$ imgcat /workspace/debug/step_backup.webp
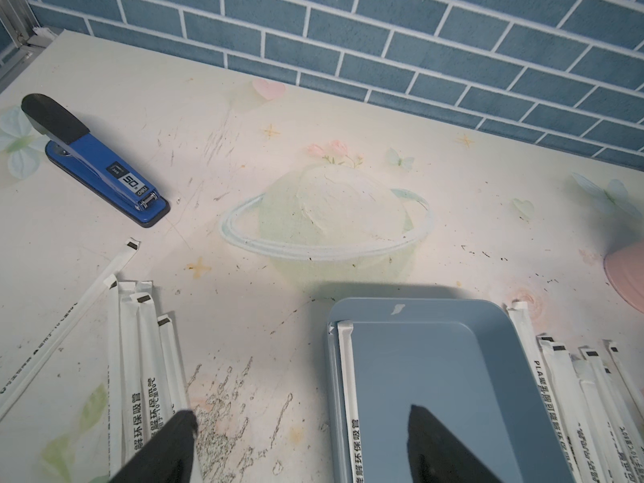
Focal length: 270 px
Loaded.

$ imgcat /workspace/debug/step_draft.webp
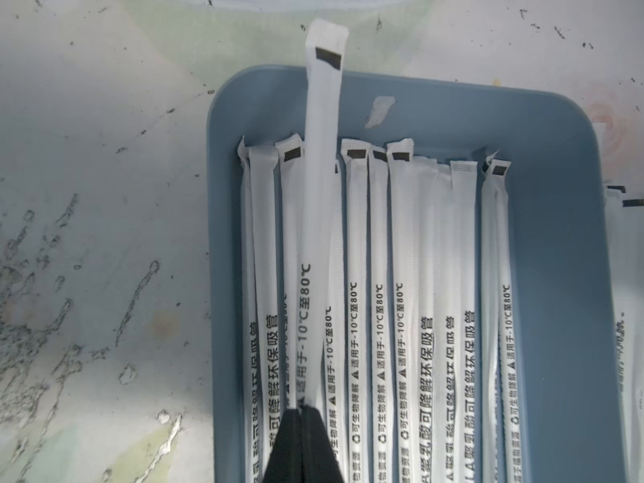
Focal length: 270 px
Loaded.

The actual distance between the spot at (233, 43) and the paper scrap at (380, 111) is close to 8.7 cm.
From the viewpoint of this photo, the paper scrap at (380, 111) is 12.9 cm away.
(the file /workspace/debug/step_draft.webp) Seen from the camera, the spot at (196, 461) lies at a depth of 11.9 cm.
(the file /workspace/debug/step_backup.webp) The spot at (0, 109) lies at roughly 30.0 cm from the camera.
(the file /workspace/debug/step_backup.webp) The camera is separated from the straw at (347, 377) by 23.8 cm.
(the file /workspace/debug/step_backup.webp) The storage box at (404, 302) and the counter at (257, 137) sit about 27.7 cm from each other.
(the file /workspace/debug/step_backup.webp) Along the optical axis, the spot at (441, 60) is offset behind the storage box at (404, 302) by 19.2 cm.
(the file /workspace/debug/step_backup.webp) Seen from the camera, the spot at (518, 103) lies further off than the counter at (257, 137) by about 12.8 cm.
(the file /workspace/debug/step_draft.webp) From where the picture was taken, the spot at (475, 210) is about 16.0 cm away.
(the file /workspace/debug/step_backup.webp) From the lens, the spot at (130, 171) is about 25.3 cm away.
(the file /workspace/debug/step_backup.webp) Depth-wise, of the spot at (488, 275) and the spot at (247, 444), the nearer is the spot at (247, 444).
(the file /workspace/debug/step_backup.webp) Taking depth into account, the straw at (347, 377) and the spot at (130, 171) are 27.6 cm apart.
